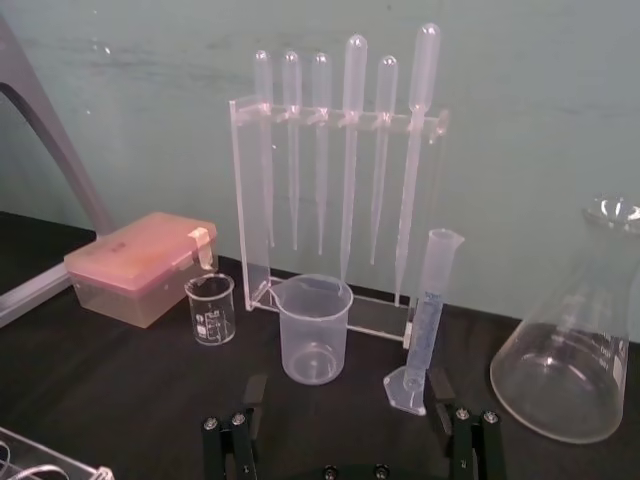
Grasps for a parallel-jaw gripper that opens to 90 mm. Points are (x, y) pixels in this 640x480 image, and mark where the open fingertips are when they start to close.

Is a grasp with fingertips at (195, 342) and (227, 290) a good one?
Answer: No

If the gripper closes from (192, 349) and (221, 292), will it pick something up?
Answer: No

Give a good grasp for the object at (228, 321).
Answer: [[184, 305], [238, 328]]

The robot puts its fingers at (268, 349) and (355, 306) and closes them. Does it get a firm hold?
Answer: No

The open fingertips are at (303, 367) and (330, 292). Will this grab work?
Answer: No

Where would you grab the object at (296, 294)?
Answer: [[257, 325], [365, 326]]

